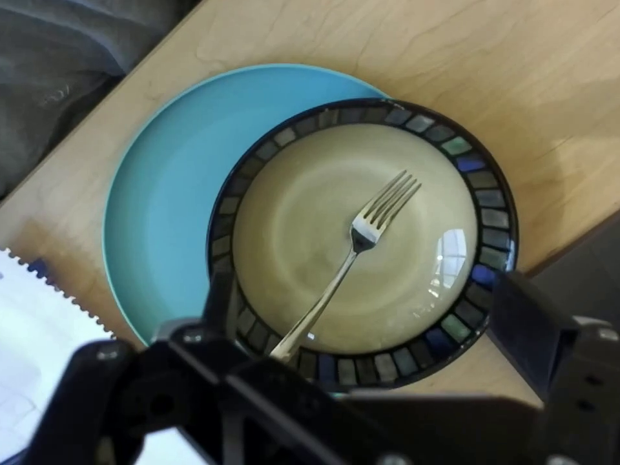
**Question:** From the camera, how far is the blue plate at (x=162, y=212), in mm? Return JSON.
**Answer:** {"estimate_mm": 343}

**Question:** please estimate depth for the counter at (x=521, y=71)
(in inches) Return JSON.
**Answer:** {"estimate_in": 13.4}

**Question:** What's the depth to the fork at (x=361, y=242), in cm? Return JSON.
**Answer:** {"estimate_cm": 35.2}

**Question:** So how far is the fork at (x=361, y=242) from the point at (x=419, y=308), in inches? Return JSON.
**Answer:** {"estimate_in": 2.6}

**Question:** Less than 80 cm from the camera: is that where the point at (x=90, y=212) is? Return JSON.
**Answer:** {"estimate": true}

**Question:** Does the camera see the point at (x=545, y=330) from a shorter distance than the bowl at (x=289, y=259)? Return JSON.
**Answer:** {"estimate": true}

